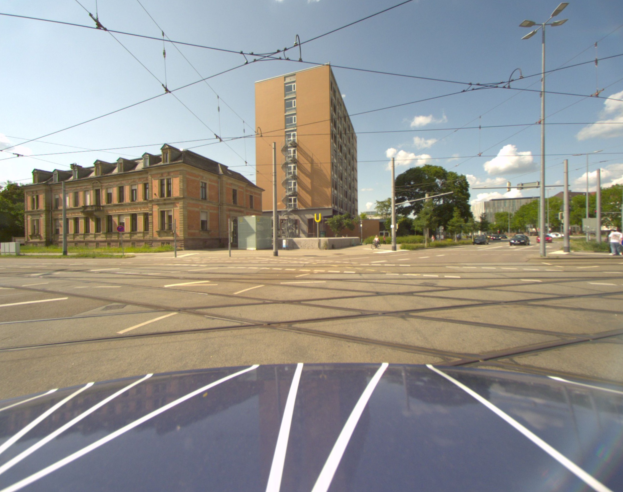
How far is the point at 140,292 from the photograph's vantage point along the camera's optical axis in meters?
7.72

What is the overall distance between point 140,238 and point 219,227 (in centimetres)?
1073

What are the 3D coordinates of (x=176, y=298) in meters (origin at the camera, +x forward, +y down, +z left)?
(6.94, 1.47, 3.81)

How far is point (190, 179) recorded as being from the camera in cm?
3123

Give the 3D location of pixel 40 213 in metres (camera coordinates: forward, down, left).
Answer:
(40.00, -5.52, 45.73)

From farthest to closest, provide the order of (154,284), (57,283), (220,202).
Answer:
(220,202)
(57,283)
(154,284)

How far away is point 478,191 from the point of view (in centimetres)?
2403

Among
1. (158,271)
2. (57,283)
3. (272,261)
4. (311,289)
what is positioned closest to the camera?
(311,289)

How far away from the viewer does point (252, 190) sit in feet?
149

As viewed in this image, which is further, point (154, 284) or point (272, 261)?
point (272, 261)

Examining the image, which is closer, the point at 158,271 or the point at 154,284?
the point at 154,284

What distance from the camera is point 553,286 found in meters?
8.64

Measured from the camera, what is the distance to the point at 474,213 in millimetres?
63304

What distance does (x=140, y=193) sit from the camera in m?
33.6

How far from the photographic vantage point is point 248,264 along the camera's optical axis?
1601 cm

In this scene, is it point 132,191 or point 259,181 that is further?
point 259,181

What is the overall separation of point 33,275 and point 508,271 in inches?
893

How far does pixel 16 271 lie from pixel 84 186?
32889mm

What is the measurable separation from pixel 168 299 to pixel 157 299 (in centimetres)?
27

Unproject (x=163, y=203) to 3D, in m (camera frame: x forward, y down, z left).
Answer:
(31.07, -5.42, 19.01)

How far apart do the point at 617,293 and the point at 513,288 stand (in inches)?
96.8

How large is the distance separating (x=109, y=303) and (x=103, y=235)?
3961 cm

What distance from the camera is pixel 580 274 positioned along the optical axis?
429 inches
